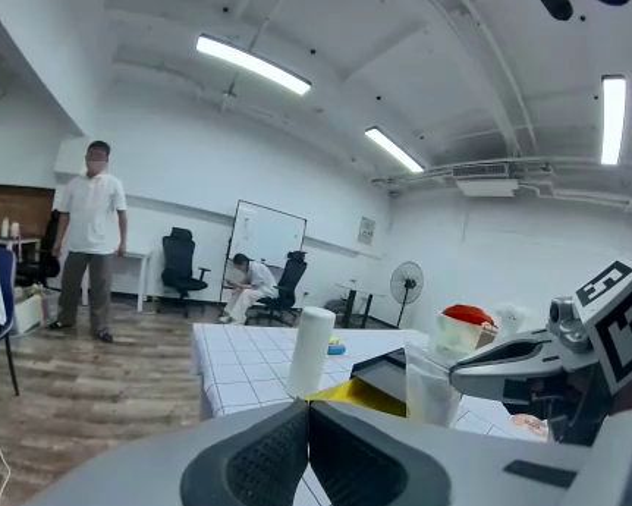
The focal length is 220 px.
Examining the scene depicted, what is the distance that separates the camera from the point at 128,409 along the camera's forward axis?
82.6cm

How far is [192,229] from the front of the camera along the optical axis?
3.060 meters

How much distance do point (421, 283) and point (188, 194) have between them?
4.152 meters

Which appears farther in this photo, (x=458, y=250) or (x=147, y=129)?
(x=458, y=250)

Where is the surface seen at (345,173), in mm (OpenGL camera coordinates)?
(592, 1612, -4466)

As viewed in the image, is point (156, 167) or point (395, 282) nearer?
point (156, 167)

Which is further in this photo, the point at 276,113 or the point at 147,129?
the point at 276,113

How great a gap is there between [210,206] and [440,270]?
13.692ft

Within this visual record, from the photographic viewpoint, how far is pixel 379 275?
16.767 ft

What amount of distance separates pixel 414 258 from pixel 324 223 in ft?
6.641

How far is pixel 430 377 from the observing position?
0.613ft

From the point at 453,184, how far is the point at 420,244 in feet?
4.612

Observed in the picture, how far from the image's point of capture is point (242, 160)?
132.50 inches

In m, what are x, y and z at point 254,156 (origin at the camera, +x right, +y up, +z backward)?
(-0.972, 1.588, -3.462)

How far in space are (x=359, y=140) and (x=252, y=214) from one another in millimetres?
2300

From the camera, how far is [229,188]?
328.0 cm

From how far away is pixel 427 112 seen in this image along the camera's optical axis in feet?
9.364

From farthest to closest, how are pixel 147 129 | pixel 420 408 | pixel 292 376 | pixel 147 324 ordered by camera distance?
1. pixel 147 129
2. pixel 147 324
3. pixel 292 376
4. pixel 420 408

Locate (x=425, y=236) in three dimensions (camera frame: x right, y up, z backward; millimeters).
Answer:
(2272, 381, -4404)

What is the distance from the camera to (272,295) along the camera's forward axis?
2862 mm

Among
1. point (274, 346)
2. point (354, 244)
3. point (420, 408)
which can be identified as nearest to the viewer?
point (420, 408)

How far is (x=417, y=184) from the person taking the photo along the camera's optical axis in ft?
15.281

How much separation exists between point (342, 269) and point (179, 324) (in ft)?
10.535
